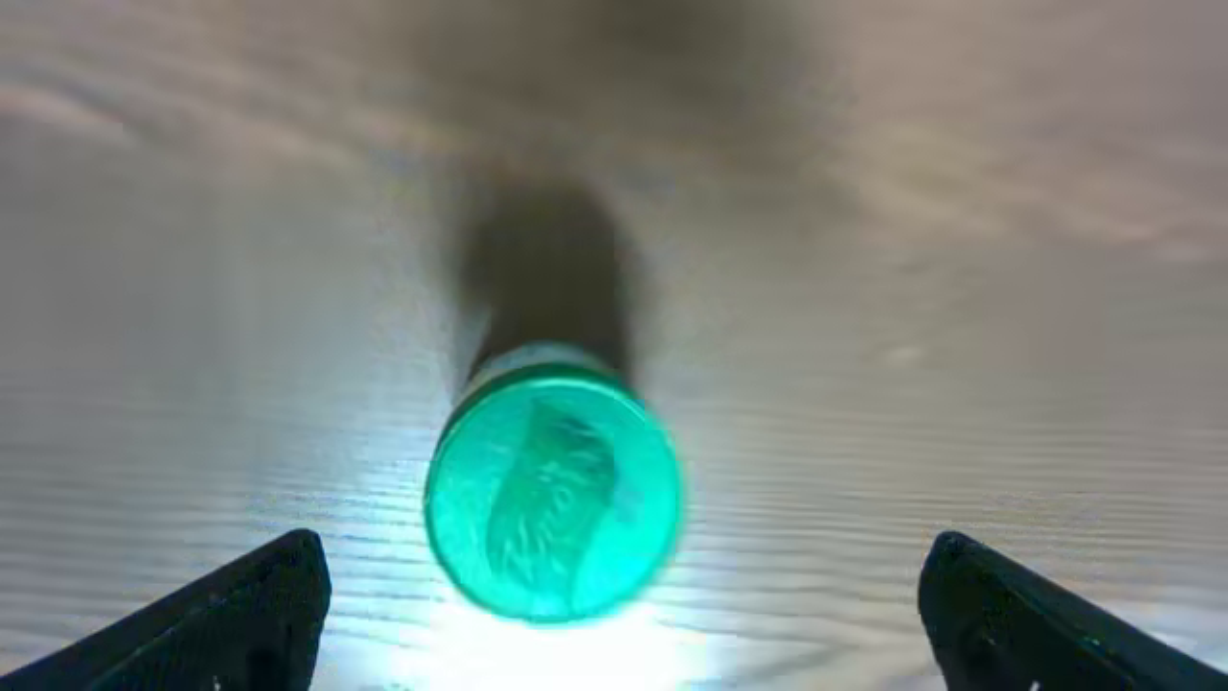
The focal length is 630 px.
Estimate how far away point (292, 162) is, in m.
0.21
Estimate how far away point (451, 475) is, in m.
0.15
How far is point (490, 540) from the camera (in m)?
0.15
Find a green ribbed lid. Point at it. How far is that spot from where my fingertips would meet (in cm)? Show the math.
Where the fingertips would meet: at (612, 567), depth ≈ 9.5 cm
Green ribbed lid: at (557, 482), depth ≈ 15.3 cm
Forward = object depth - fingertip depth = 15.3 - 9.5 = 5.8 cm
Right of the fingertips ≈ -1.4 cm
Down from the fingertips ≈ 0.0 cm
Distance = √(forward² + right² + down²) = √(5.8² + (-1.4)² + 0.0²) = 6.0 cm
